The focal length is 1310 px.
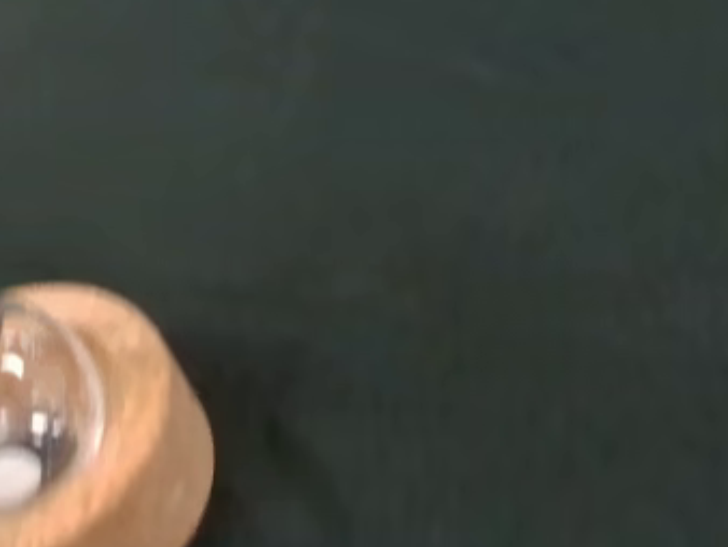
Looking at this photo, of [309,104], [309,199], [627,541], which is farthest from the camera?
[309,104]

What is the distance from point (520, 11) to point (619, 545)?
0.578 feet

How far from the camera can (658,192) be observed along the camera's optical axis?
12.64 inches

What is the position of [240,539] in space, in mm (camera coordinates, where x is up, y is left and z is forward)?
(-58, 27, 283)

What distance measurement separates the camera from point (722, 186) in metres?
0.32

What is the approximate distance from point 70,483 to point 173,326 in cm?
7.5

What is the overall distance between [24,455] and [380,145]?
0.14m

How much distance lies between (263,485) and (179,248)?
84mm

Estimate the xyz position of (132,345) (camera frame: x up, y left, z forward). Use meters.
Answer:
(-0.015, 0.050, 0.280)

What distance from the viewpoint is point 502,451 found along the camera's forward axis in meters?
0.28

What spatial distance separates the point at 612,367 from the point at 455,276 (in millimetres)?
48

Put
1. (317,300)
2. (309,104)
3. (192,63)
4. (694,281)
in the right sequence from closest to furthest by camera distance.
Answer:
(694,281) < (317,300) < (309,104) < (192,63)

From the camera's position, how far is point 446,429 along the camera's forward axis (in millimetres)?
289

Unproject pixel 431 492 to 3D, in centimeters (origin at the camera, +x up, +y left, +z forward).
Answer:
(-4.7, -1.5, 27.9)

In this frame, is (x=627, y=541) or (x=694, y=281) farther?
(x=694, y=281)

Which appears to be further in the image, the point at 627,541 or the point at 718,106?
the point at 718,106

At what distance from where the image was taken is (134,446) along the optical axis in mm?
267

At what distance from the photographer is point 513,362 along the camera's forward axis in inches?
11.70

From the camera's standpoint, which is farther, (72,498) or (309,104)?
(309,104)

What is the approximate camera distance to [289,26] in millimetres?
403

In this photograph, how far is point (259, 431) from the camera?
301 mm

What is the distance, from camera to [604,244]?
1.031ft

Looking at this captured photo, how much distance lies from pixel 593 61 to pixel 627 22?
0.02m
